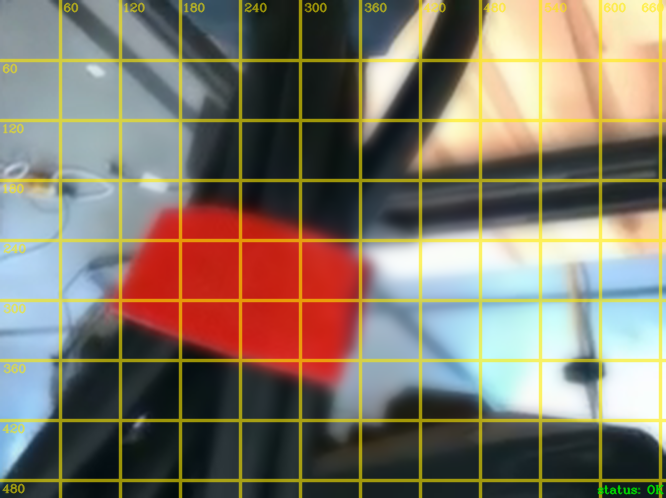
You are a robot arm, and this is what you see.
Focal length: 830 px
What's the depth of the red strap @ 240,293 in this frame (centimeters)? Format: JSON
{"estimate_cm": 8.5}
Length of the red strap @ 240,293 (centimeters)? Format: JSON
{"estimate_cm": 2.5}
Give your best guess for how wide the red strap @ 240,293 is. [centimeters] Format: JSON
{"estimate_cm": 1.5}
